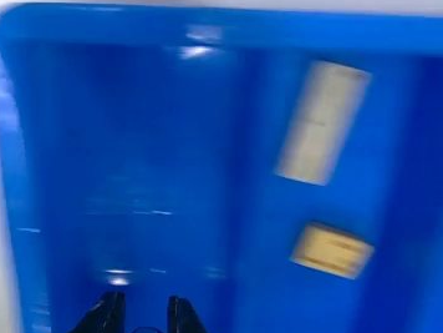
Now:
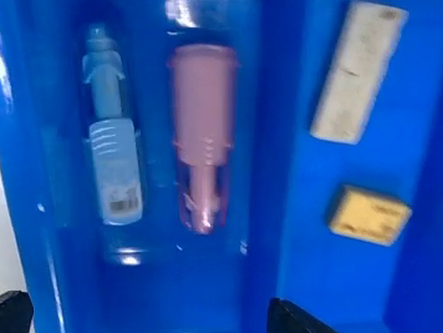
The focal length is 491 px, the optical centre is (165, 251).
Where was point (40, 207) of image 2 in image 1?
moved
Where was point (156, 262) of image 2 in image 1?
[137, 283]
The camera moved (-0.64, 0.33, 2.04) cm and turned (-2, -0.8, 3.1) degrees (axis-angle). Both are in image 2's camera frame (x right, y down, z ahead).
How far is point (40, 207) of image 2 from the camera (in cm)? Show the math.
Match in image 1: it moved, so can't triangulate
Depth by eye: about 15.0 cm
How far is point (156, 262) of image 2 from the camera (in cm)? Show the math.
Match in image 1: (137, 283)
Lens distortion: small
Without the rotation = (137, 283) rotated by (2, 0.8, -3.1) degrees = (145, 267)
Disparity in x = 145 - 156 = -11 px
Pixels from centre = 145 - 165 = -20 px
Depth = (focal length * move right - pixels from centre * move ahead) / disparity = (491 * (-0.64) - (-20) * 2.04) / (-11) = (-314.24 - (-40.8)) / (-11) = -273.44 / (-11) = 24.9 cm
